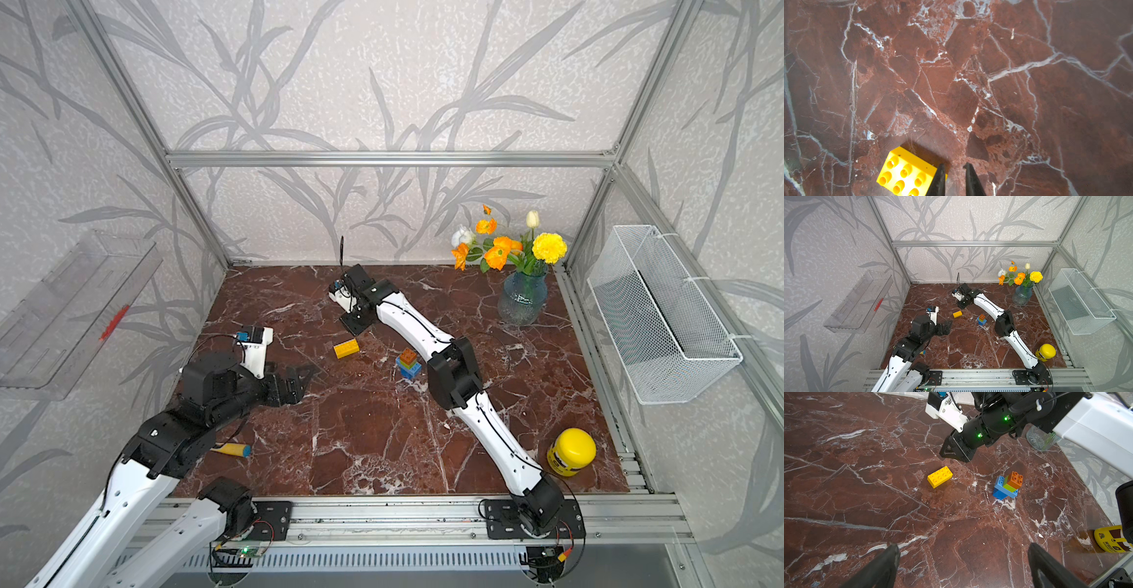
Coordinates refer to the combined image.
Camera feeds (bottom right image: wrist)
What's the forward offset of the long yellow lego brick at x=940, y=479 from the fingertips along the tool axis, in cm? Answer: 25cm from the fingertips.
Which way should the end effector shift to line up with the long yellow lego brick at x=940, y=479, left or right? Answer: From what I can see, left.
